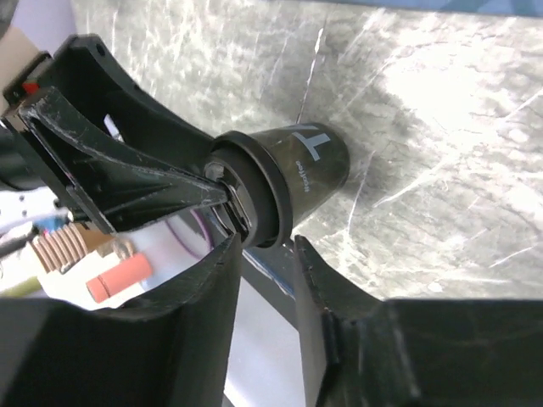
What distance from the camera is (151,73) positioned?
17.91 inches

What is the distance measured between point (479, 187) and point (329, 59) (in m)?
0.143

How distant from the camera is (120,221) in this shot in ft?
0.744

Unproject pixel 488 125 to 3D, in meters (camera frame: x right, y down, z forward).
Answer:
(0.127, -0.046, 0.200)

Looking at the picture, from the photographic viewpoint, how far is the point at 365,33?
231mm

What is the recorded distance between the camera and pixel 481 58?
0.623 feet

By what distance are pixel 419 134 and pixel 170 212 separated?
0.597 ft

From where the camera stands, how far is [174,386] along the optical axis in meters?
0.068

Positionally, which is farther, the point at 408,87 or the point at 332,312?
the point at 408,87

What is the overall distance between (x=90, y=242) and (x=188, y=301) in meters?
0.851

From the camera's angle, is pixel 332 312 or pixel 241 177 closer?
pixel 332 312

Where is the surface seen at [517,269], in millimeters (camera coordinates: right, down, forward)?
(160, 45, 220)

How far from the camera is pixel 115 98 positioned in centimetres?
22.5

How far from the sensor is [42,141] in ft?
0.557

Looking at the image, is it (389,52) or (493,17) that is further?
(389,52)

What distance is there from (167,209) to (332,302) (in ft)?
0.602

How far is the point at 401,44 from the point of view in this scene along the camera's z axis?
0.217 metres

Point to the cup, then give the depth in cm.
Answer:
(310, 165), 23.1 cm
